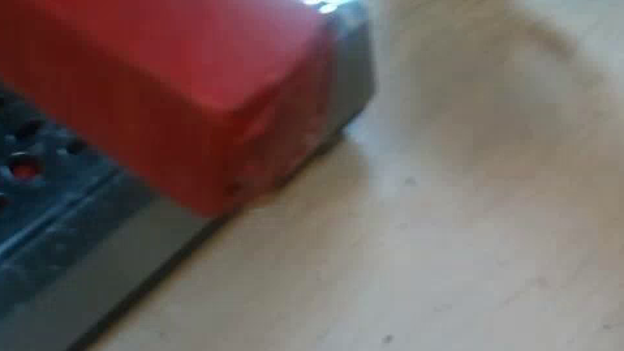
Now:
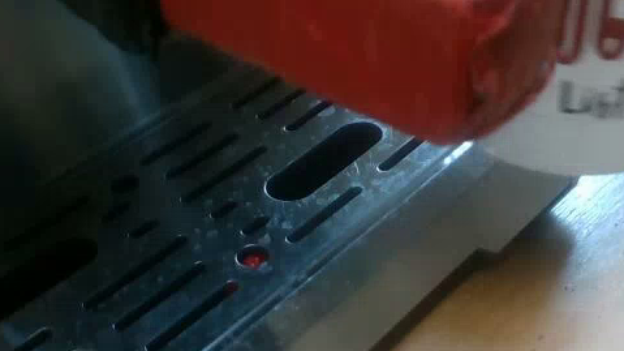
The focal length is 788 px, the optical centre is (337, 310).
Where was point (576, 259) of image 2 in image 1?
[364, 181]
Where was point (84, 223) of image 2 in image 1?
out of view
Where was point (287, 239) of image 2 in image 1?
[64, 149]
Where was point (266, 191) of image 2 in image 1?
hidden
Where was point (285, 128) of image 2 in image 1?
hidden
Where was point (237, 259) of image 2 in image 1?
[6, 168]
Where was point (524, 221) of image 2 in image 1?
[318, 141]
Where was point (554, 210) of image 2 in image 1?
[347, 130]
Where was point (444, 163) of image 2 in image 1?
hidden
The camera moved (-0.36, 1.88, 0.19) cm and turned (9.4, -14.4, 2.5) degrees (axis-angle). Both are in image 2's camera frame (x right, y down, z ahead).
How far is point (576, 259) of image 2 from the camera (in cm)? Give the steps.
Match in image 1: (364, 181)
Lens distortion: small
With the camera's turn undone = (364, 181) rotated by (-9.4, 14.4, -2.5) degrees = (564, 304)
Parallax in y = 304 − 259 = 45 px
Pixels from centre = 304 − 310 = -6 px
Depth = (focal length × move down − pixels from centre × move ahead) ÷ parallax = (788 × 1.88 − (-6) × 0.19) ÷ 45 = (1481.44 − (-1.14)) ÷ 45 = 1482.58 ÷ 45 = 32.9 cm
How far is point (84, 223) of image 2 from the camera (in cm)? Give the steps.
Match in image 1: out of view, so can't triangulate
Estimated depth ≈ 28.0 cm
